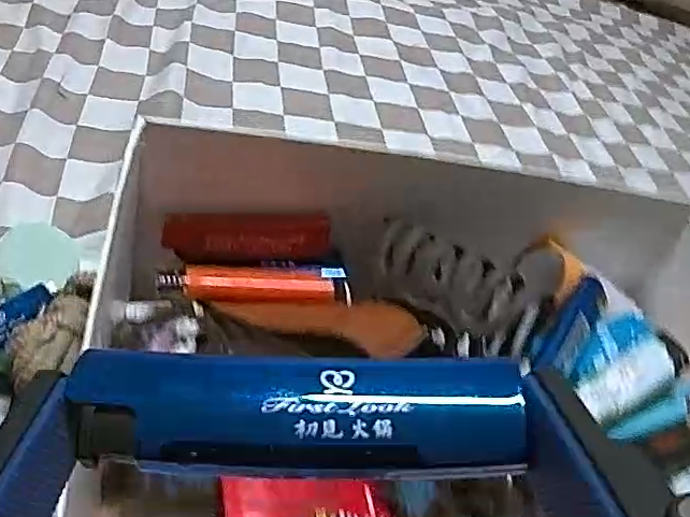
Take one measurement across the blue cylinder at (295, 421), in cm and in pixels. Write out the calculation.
Real size ≈ 1.8 cm
Edge pixels: (294, 468), (297, 359)
Size in pixels = √((297 - 294)² + (468 - 359)²) = 109 px
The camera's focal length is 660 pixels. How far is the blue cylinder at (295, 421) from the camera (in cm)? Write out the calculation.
Depth = focal length × real size / size in pixels = 660 × 1.8 / 109 = 10.9 cm
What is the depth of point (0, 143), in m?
0.411
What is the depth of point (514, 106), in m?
0.593
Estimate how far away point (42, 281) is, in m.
0.330
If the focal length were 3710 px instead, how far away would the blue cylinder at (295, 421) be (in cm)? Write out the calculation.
Depth = focal length × real size / size in pixels = 3710 × 1.8 / 109 = 61.3 cm
